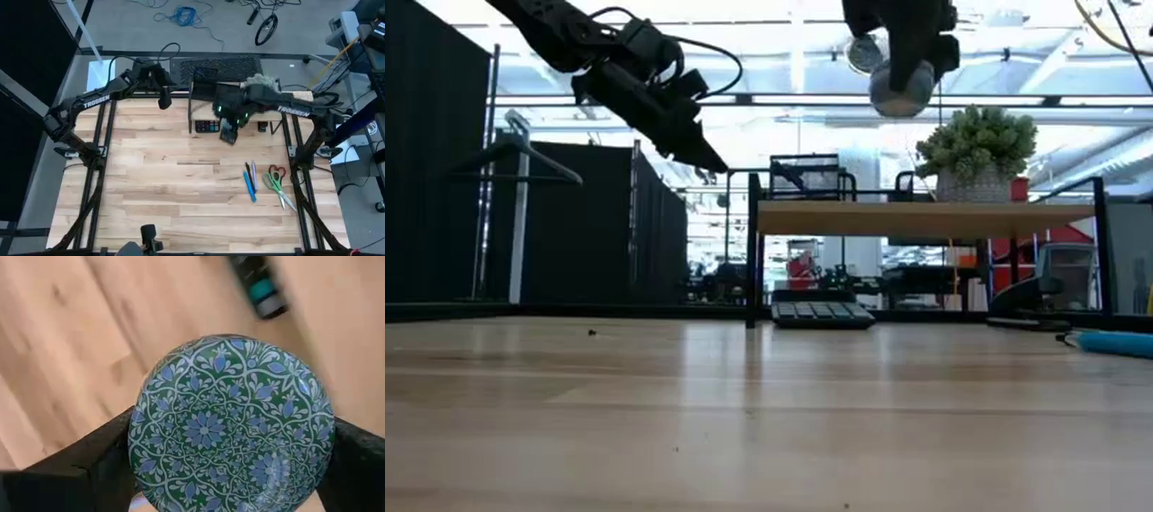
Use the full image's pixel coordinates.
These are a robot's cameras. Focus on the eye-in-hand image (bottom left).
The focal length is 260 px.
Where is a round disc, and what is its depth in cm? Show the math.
Position in the image: (233, 425)
Opposite edges: (130, 423), (334, 423)
Size in pixels = 334 - 130 = 204 px
Actual size ≈ 6.3 cm
Distance = focal length · actual size / size in pixels = 260 · 6.3 / 204 = 8.0 cm
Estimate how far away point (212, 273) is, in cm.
32.3
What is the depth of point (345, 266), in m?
0.180
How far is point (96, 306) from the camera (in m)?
0.332
